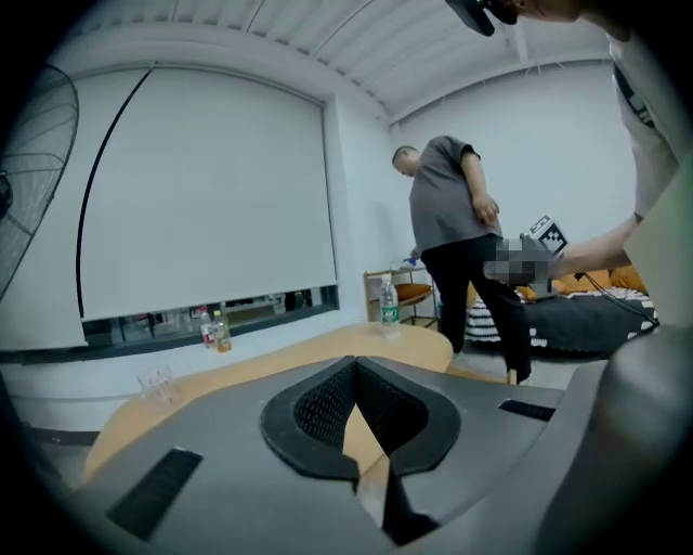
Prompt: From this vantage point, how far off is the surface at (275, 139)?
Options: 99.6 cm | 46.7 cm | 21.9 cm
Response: 99.6 cm

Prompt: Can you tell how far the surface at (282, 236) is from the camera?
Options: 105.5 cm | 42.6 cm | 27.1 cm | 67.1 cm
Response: 105.5 cm

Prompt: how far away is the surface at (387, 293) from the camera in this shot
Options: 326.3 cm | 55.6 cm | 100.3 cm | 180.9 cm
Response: 55.6 cm

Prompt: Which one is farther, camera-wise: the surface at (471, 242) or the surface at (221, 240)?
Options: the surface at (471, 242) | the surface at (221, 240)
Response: the surface at (221, 240)

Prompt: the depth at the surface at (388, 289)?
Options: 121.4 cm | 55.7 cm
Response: 55.7 cm

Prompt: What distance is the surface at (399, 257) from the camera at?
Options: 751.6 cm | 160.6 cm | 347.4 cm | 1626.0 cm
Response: 160.6 cm

